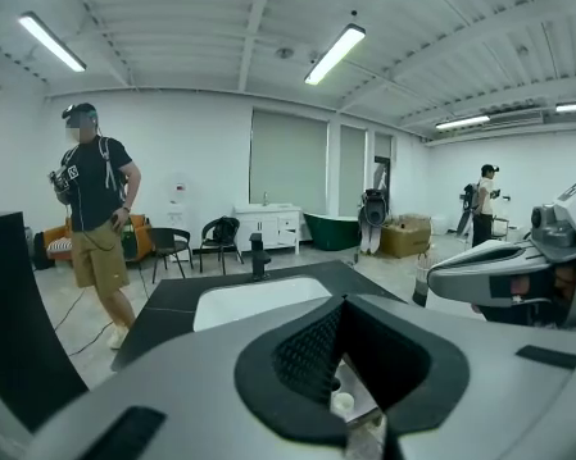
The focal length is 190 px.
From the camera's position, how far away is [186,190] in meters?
2.976

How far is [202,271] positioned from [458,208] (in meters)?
5.524

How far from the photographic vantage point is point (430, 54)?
125.6cm

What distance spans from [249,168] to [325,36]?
2.324 metres

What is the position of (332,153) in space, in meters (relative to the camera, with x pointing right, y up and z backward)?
(0.880, 1.586, -3.688)

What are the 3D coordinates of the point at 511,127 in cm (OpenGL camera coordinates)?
(434.3, 198.1, -186.2)

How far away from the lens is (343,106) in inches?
124.39

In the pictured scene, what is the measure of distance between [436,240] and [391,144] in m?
2.642

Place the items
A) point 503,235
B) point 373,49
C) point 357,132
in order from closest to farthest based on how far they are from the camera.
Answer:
1. point 373,49
2. point 503,235
3. point 357,132

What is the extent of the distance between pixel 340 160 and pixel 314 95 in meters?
1.438

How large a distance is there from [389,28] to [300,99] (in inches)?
79.61

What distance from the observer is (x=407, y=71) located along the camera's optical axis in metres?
1.652

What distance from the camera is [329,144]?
366.0 cm

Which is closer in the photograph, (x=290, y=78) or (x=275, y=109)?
(x=290, y=78)

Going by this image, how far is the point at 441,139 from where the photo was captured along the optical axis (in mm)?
3644

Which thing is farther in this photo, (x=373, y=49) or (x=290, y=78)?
(x=290, y=78)

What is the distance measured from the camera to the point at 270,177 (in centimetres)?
350.1

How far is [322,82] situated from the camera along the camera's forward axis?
2.653m

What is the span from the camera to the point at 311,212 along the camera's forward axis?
3.895 metres

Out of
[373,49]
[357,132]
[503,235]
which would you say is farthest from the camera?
[357,132]

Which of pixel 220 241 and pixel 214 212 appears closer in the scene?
pixel 220 241

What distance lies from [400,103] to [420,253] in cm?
300.1

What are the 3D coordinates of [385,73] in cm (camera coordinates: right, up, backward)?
(129.8, 227.7, -200.1)
